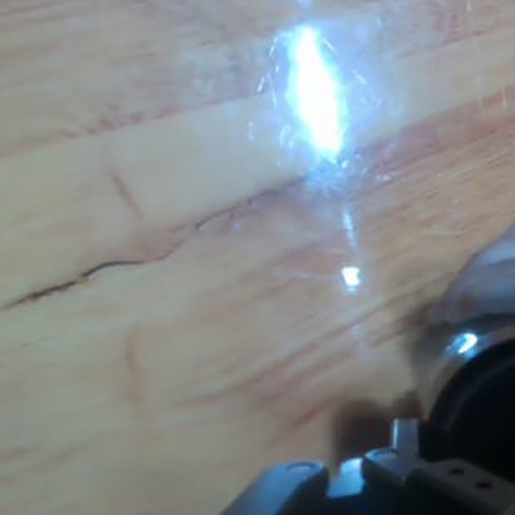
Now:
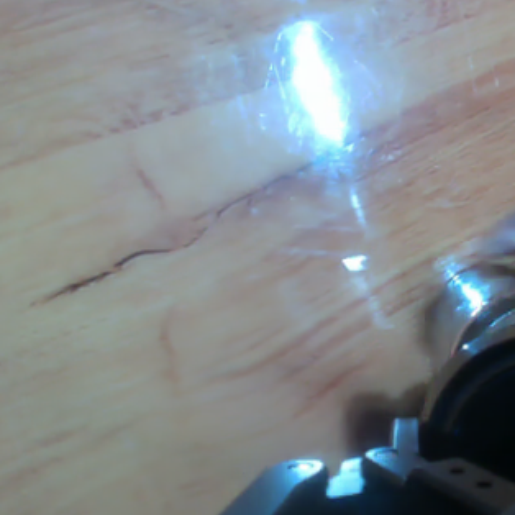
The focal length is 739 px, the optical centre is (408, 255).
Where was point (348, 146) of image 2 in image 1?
[342, 163]
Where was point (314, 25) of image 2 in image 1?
[314, 32]
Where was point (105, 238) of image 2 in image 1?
[74, 245]
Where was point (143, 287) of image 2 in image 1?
[111, 300]
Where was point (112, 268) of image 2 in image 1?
[78, 278]
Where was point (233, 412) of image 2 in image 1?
[200, 440]
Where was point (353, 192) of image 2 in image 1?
[345, 213]
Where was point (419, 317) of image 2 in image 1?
[406, 349]
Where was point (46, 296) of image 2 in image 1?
[6, 303]
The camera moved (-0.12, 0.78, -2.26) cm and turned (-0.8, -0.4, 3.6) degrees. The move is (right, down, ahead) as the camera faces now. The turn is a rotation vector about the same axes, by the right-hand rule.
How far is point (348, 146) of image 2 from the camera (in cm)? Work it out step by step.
Match in image 1: (342, 163)
Lens distortion: small
Corrected for the turn = (342, 163) rotated by (0.8, 0.4, -3.6) degrees = (341, 157)
Disparity in y = 157 - 146 = 11 px
Pixels from centre = 157 - 255 = -98 px
Depth = (focal length × move down - pixels from centre × move ahead) / disparity = (739 × 0.78 - (-98) × (-2.26)) / 11 = (576.42 - 221.48) / 11 = 354.94 / 11 = 32.3 cm
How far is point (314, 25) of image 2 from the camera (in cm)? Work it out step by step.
Match in image 1: (314, 32)
Lens distortion: small
Corrected for the turn = (314, 32) rotated by (0.8, 0.4, -3.6) degrees = (305, 27)
Disparity in x = 305 - 314 = -9 px, too small to triangulate
Depth ≈ 32.7 cm
